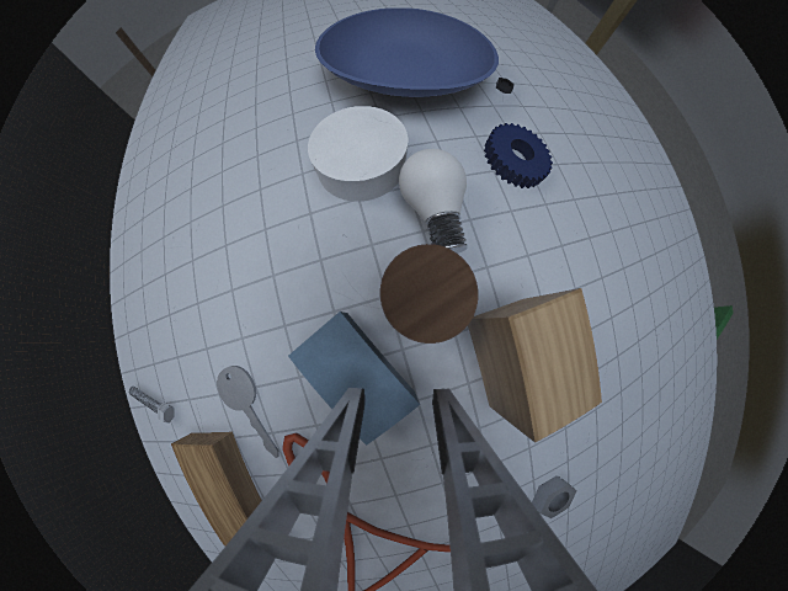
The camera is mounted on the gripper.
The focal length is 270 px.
[request] If the hand keeps moving straight where it points, how far until the fingertips are level with pixel x=408, y=333? (Unit: m)
[reply] Around 0.015 metres.
[request] If the hand keeps moving straight where it points, how far until the fingertips are level with the cylinder? (Unit: m)
[reply] Around 0.021 metres.
[request] If the hand keeps moving straight where it points, how far until the fingertips are level with the key? (Unit: m)
[reply] Around 0.023 metres.
[request] If the hand keeps moving straight where it points, how far until the fingertips are level with the cap? (Unit: m)
[reply] Around 0.062 metres.
